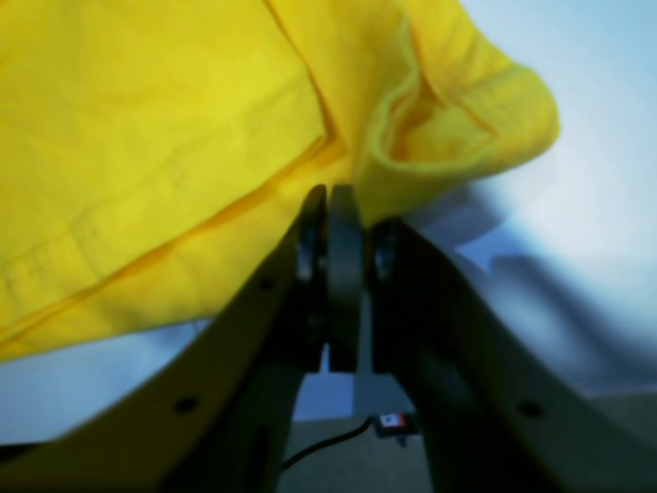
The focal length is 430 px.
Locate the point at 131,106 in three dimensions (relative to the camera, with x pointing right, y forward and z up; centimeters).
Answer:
(-6.5, 14.7, 4.6)

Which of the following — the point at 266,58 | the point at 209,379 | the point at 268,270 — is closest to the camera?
the point at 209,379

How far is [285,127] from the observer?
0.425 ft

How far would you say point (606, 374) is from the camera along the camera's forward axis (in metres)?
0.113

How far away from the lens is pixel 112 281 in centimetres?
15.6

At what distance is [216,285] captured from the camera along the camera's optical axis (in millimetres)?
143

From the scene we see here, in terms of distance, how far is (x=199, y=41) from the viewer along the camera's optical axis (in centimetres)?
13.6

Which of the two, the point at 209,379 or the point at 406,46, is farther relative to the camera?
the point at 406,46

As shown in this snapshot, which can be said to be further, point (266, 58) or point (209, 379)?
point (266, 58)

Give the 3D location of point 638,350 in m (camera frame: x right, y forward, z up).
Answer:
(0.084, 0.109, -0.028)

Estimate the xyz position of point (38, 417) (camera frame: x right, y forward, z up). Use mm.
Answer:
(-130, 198, -77)

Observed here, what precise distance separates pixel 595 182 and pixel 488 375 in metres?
0.072

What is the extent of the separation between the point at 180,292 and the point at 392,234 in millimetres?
84

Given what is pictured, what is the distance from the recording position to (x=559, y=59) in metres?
0.103

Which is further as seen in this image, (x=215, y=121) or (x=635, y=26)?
(x=215, y=121)

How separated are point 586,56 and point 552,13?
0.014 m

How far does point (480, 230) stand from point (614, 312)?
0.042 metres

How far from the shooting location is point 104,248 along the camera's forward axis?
0.153 metres

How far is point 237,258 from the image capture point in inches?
5.54

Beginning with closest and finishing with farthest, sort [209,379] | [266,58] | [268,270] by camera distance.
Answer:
[209,379] < [268,270] < [266,58]

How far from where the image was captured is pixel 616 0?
0.320ft

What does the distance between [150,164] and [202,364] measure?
100 mm

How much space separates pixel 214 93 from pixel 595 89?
108 mm
